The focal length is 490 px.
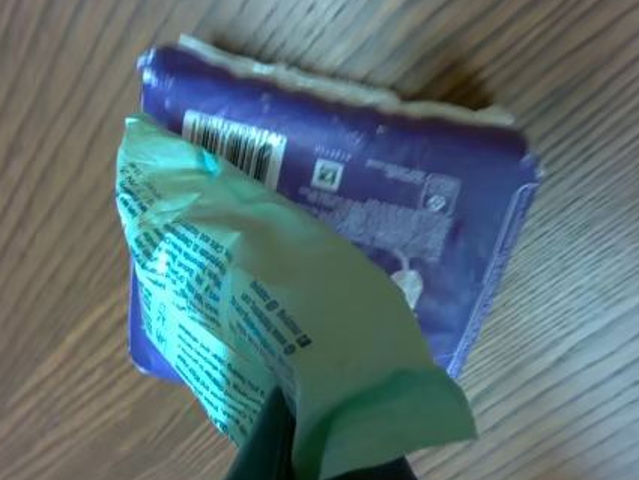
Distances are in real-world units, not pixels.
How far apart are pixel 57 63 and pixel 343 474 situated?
20.8cm

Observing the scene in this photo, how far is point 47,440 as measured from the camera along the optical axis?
30.4cm

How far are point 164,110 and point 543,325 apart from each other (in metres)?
0.185

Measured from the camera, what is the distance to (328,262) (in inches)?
3.67

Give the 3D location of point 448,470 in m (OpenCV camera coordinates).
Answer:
(0.071, 0.126, 0.267)

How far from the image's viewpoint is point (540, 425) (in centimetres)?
24.5

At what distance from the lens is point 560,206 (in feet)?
0.652

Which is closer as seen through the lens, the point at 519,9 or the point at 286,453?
the point at 286,453

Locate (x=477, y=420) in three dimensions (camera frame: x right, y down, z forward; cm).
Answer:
(8.1, 9.2, 25.0)

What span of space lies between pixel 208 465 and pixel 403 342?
25.4cm

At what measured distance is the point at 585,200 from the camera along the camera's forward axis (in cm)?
19.6

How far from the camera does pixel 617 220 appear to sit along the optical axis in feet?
0.649

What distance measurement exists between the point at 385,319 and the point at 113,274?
0.197 m

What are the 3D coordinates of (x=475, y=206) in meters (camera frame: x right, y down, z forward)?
(0.048, -0.010, 0.148)

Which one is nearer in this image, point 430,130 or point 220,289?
point 220,289

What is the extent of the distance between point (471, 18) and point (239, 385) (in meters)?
0.153

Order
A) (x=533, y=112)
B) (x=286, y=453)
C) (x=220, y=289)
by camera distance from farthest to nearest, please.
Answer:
(x=533, y=112) → (x=220, y=289) → (x=286, y=453)

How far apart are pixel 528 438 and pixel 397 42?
20.4 cm

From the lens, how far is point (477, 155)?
0.471 feet

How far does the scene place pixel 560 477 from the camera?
0.847ft

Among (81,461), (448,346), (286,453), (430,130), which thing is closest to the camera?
(286,453)

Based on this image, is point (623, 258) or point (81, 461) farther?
point (81, 461)

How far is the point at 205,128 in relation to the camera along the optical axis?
0.147 m
